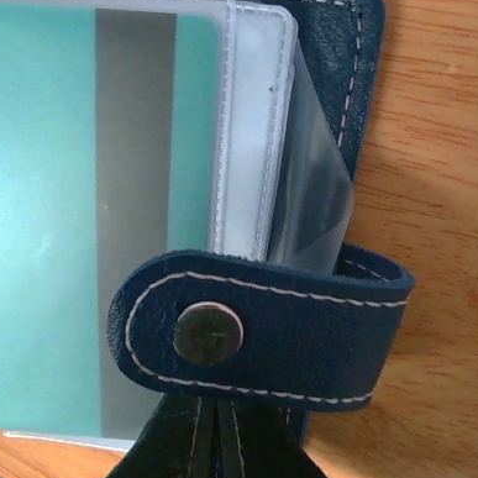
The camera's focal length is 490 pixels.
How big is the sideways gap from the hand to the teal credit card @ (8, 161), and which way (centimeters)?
3.5 centimeters to the left.

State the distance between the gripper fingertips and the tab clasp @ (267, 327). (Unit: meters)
0.037 meters.

